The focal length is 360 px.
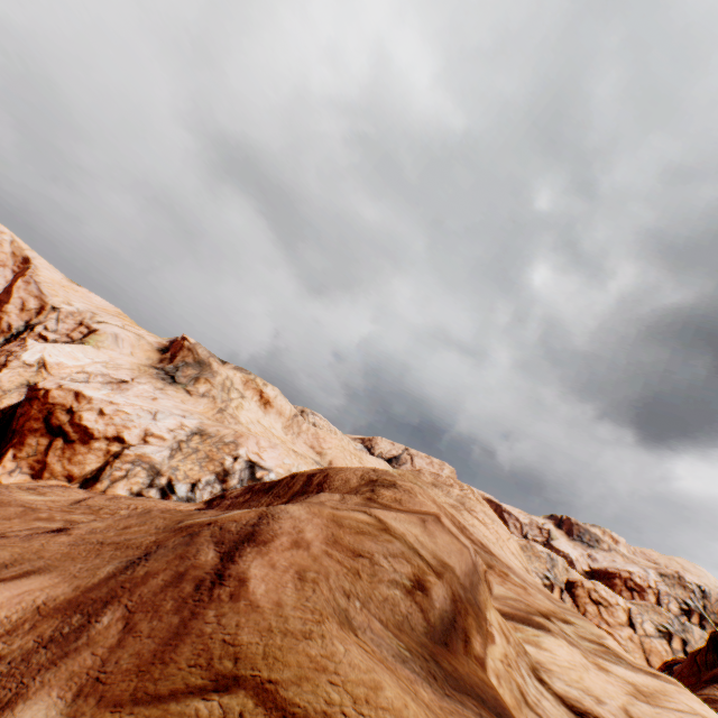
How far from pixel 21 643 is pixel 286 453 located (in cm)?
2467

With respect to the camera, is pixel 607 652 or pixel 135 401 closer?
pixel 607 652

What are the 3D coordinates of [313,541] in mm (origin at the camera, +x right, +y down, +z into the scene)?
(-689, 2763, 5441)

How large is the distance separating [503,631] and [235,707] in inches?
201

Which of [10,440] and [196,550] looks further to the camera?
[10,440]

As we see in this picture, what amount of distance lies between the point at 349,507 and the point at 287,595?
334cm

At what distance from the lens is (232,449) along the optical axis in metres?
24.1

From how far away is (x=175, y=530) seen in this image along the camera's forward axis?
586cm

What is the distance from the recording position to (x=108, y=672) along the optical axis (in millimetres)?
3244

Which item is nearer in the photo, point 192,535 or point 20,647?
point 20,647

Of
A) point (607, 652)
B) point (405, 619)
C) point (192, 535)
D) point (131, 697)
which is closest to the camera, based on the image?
point (131, 697)

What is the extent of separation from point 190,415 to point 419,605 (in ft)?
87.6

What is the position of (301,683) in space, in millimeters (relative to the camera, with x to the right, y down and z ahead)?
(-462, 2597, 2871)

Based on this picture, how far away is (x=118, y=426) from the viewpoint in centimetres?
2194

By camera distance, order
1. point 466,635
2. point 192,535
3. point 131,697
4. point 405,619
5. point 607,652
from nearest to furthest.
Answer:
point 131,697 < point 405,619 < point 466,635 < point 192,535 < point 607,652

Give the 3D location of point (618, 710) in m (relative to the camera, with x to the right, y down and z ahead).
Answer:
(3.85, 5.21, 5.32)

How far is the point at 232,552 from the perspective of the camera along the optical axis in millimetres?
4883

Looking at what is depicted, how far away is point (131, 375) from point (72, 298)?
1175 cm

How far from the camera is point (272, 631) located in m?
3.37

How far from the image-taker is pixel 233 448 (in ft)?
79.4

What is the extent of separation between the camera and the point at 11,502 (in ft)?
24.3

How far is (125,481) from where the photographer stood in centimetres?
2038

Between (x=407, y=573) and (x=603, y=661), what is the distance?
14.0ft
